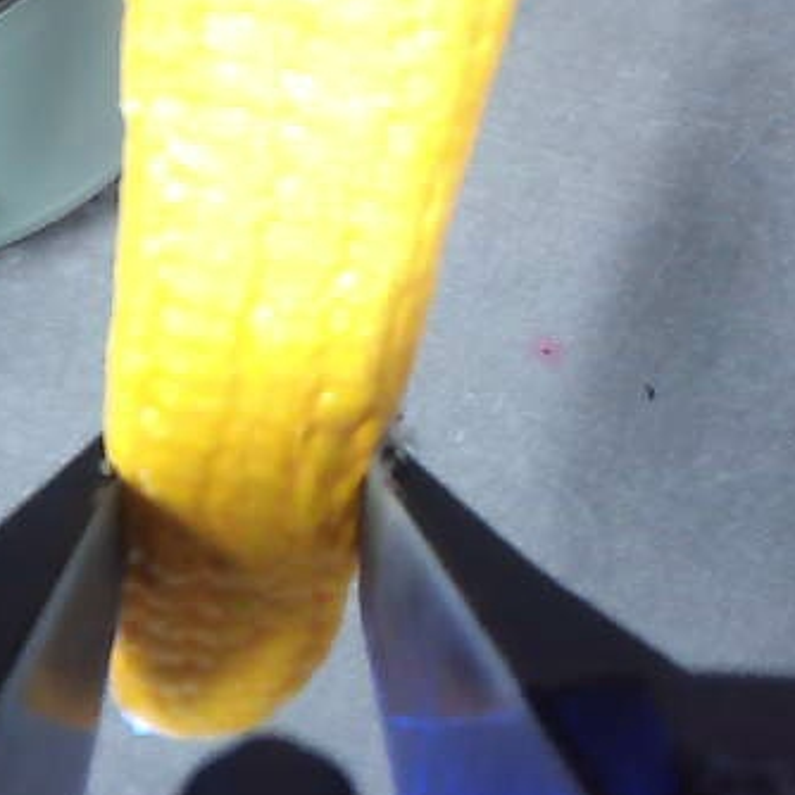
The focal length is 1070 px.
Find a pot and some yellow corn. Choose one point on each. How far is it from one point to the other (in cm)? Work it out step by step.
Pot: at (10, 105), depth ~ 31.7 cm
Yellow corn: at (308, 117), depth ~ 10.2 cm
Difference across the image ~ 8.3 cm
Depth difference = 31.7 - 10.2 = 21.5 cm
Total distance = sqrt(difference across the image**2 + depth difference**2) = sqrt(8.3**2 + 21.5**2) = 23.0 cm
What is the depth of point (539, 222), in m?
0.40
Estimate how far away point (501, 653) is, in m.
0.08
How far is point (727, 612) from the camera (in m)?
0.34
